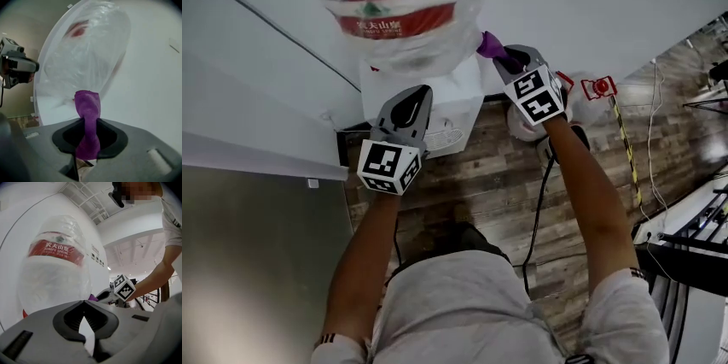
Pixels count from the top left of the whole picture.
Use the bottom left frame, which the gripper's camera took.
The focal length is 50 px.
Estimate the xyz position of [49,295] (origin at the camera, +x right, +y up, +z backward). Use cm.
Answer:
(-8.6, -4.8, -8.9)

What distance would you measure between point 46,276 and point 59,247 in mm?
89

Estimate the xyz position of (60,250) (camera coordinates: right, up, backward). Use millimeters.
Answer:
(-83, 62, -126)

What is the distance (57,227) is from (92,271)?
64.5cm

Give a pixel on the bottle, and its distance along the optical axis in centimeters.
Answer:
(54,271), 10.6 centimeters

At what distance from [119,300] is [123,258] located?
4872 millimetres

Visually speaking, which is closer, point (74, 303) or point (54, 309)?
point (54, 309)

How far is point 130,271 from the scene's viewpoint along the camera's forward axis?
502.2 centimetres

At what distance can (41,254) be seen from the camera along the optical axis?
9.7 cm

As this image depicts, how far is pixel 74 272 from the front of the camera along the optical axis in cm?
14.5

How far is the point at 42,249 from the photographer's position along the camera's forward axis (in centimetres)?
10.1

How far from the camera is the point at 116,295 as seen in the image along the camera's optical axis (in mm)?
206

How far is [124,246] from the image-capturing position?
10.096 feet

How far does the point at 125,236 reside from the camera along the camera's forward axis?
4.003ft

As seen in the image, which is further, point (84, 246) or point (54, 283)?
point (84, 246)

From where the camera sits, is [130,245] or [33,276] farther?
[130,245]

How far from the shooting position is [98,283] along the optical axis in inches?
32.68

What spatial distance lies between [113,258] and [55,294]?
4701 mm
